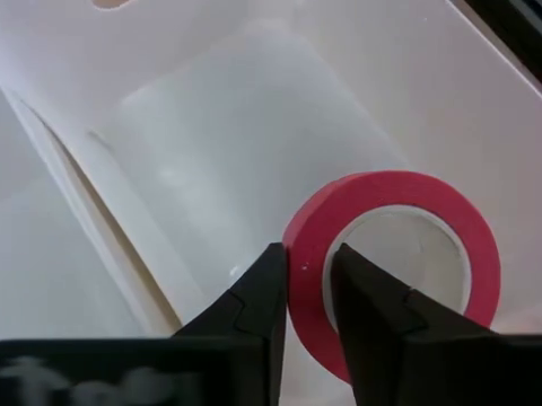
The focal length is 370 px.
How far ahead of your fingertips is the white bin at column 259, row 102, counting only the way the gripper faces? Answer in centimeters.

11.0 centimetres

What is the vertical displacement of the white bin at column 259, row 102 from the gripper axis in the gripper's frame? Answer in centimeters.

3.8 centimetres up

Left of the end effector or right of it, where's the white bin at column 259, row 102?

left

